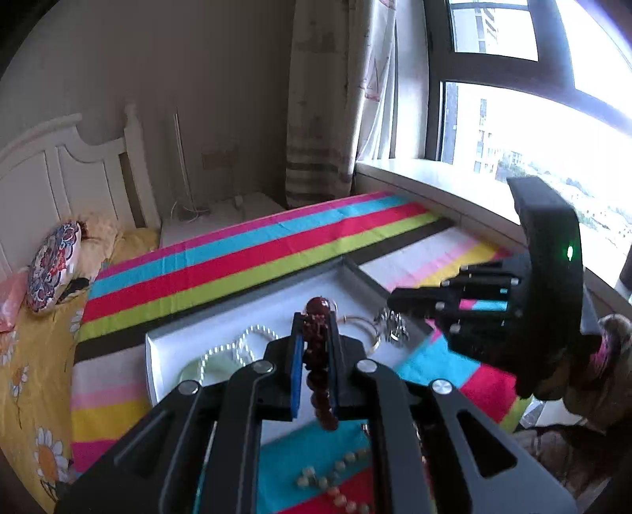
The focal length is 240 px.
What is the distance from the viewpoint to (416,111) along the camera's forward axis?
2.593ft

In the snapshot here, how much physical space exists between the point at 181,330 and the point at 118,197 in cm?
95.0

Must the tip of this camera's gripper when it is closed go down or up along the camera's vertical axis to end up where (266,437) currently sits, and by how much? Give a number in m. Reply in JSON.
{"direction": "down", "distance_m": 0.122}

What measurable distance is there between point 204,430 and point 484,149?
3.739 ft

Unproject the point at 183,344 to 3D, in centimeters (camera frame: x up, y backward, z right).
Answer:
(-10.2, -25.1, -15.9)

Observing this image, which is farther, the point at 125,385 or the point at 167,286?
the point at 167,286

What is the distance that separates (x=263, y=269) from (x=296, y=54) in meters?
0.895

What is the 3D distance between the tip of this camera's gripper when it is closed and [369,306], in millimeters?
189

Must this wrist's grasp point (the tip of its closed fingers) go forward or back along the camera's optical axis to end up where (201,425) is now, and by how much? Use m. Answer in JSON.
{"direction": "back", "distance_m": 0.075}

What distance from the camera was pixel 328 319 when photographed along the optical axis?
4.37 inches

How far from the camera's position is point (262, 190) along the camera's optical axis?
1.167 meters

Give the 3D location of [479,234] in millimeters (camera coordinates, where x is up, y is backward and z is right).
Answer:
(59, -470, 382)

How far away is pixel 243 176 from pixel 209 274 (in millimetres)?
838

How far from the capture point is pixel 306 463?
0.503ft

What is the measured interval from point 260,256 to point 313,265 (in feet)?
0.319

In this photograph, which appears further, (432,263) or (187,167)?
(187,167)

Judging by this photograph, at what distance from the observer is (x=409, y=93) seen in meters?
0.728

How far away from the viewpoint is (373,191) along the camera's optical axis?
29.69 inches

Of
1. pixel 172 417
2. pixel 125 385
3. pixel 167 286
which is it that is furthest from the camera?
pixel 167 286

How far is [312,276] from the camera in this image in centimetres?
33.1

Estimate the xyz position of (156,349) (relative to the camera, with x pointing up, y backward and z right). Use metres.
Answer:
(-0.108, -0.234, -0.191)

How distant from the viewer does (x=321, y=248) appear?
429 millimetres

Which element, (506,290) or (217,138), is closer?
(506,290)

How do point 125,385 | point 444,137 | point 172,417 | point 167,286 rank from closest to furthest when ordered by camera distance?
point 172,417, point 125,385, point 167,286, point 444,137

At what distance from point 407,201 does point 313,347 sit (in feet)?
2.012

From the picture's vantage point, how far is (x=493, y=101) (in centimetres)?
60.0

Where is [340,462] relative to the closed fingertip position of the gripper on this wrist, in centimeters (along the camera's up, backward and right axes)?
(-13.4, -2.0, 2.2)
